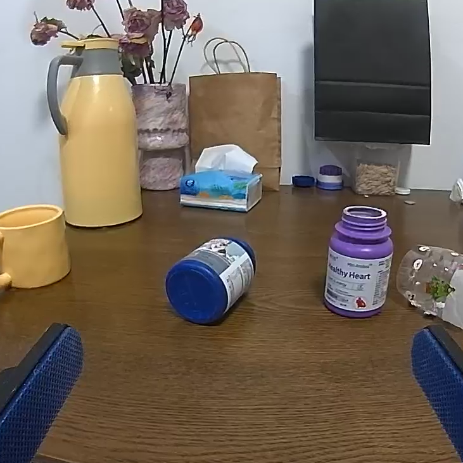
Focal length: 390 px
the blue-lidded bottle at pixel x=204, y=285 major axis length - 9.7 cm
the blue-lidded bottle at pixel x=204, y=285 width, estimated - 6.1 cm
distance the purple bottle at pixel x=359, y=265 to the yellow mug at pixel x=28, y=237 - 35.0 cm
